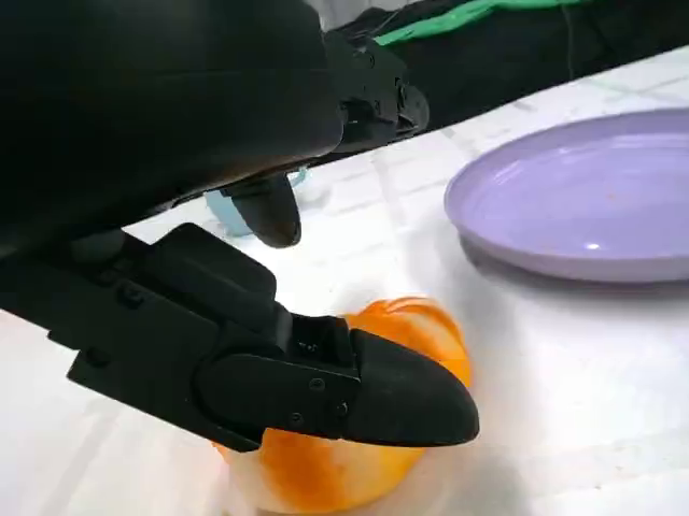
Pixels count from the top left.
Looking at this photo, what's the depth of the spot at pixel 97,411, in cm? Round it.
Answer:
The spot at pixel 97,411 sits about 26cm away.
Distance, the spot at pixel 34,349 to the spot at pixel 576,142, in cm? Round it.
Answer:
~48cm
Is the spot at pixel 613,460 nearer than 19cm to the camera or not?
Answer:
Yes
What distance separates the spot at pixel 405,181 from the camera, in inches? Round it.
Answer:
Approximately 18in.
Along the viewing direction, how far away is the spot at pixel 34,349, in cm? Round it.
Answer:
Approximately 36cm.
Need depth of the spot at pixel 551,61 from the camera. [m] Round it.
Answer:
The depth is 0.72m.
